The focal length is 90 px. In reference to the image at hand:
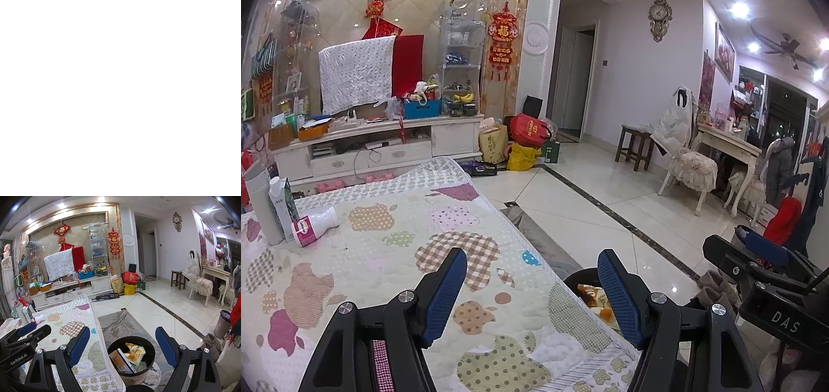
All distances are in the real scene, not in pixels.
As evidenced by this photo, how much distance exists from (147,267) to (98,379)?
4242 millimetres

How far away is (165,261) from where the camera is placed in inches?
104.88

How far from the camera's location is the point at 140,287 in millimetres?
2194

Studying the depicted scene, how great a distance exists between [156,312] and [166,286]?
1546 millimetres

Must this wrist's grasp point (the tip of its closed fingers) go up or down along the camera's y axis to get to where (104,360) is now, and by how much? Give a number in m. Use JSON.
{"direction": "down", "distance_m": 0.135}

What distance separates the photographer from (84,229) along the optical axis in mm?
1598

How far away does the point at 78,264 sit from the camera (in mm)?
1839

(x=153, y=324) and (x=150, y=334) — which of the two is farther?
(x=153, y=324)

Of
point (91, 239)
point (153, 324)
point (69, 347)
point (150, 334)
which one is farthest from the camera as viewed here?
point (91, 239)

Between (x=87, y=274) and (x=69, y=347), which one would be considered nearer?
(x=69, y=347)

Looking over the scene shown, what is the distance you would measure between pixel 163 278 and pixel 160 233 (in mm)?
1679

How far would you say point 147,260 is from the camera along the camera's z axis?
12.186 ft

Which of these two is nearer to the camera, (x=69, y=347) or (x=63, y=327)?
(x=69, y=347)

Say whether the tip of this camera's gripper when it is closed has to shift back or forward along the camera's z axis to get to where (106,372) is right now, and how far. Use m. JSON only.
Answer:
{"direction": "forward", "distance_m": 0.072}

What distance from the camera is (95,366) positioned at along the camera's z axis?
21.8cm

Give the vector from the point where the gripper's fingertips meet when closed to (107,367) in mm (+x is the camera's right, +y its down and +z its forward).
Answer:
(-40, 144, 88)

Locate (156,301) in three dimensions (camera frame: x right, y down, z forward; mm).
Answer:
(659, -35, 1663)

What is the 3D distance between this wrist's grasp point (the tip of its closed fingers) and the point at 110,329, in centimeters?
100.4

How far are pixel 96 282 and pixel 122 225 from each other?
164.3 cm

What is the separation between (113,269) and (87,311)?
1.851m

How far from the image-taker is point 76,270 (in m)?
1.862

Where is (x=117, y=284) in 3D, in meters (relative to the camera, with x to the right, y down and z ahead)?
(-0.077, -0.401, 1.987)

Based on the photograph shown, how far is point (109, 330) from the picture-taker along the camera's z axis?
1.067 m

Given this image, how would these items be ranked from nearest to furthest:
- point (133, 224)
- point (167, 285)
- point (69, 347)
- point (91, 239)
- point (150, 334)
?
point (69, 347) → point (150, 334) → point (91, 239) → point (133, 224) → point (167, 285)

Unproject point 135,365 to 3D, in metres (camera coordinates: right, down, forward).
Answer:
(0.062, 0.266, 0.336)

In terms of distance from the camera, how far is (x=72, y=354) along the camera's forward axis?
6.6 centimetres

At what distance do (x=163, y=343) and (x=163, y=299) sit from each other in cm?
180.9
